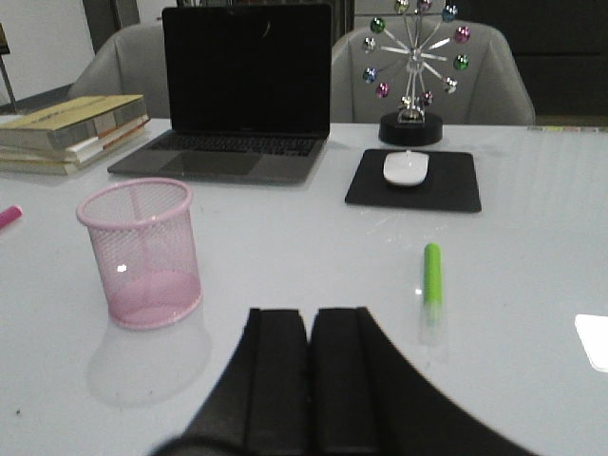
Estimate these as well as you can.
1. Longest visible extent of the pink holder at pixel 121,214, in inches? Roughly is fine.
It's about 5 inches long.
2. Which is the more faraway one, the magenta marker or the pink holder at pixel 121,214?
It's the magenta marker.
